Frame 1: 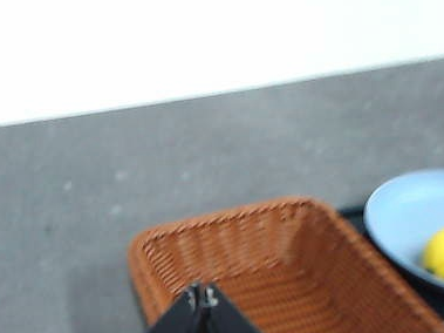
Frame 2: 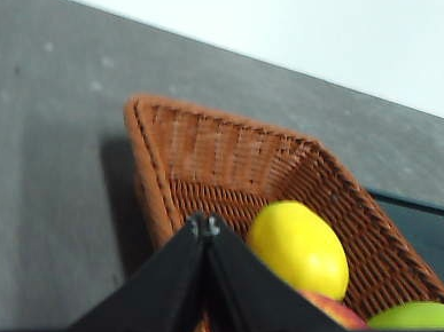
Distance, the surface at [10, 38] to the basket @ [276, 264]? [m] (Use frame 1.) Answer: ~0.466 m
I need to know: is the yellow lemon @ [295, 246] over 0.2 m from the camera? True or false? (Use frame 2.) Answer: True
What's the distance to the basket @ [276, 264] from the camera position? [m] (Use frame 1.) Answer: ~0.504 m
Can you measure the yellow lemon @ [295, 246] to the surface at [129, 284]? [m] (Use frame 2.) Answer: ~0.235 m
